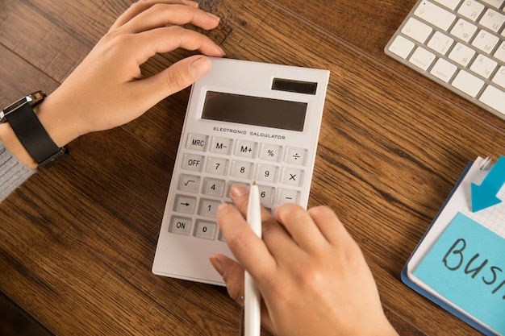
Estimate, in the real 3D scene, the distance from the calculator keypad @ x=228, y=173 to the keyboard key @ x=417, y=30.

191 mm

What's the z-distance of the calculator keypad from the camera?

510 mm

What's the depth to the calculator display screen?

520 mm

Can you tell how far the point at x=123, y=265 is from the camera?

520 mm

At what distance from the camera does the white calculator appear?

513 mm

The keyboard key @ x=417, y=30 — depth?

526 mm

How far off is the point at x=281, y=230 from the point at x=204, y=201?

79 mm

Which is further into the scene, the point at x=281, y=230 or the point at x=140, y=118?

the point at x=140, y=118

